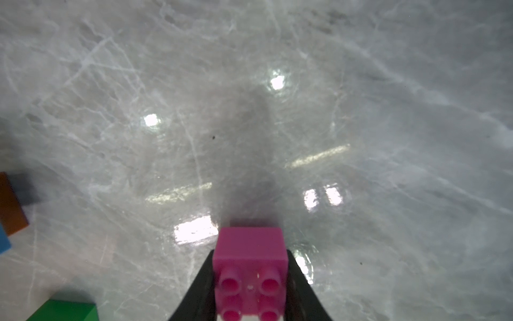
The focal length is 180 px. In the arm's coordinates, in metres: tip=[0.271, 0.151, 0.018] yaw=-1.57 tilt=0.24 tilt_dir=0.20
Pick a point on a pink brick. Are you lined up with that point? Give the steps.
Pink brick: pixel (250, 249)
Where the gripper would land: (252, 259)
Offset right in the picture ≈ 0.000 m
Offset up in the picture ≈ 0.016 m
Picture right, in the arm's axes = (cos(yaw), sin(yaw)) = (cos(-1.57), sin(-1.57)) = (0.001, -1.000)
Picture up, in the arm's axes = (-sin(yaw), cos(yaw)) = (1.000, 0.001)
Move = offset right × picture right + offset up × picture up = 0.000 × (0.001, -1.000) + 0.016 × (1.000, 0.001) = (0.016, 0.000) m
Target = tip + move = (0.271, 0.151) + (0.016, 0.000) = (0.287, 0.151) m
Distance to move = √(0.016² + 0.000²) = 0.016 m
Lined up (within 0.02 m)? 0.016 < 0.02, so yes
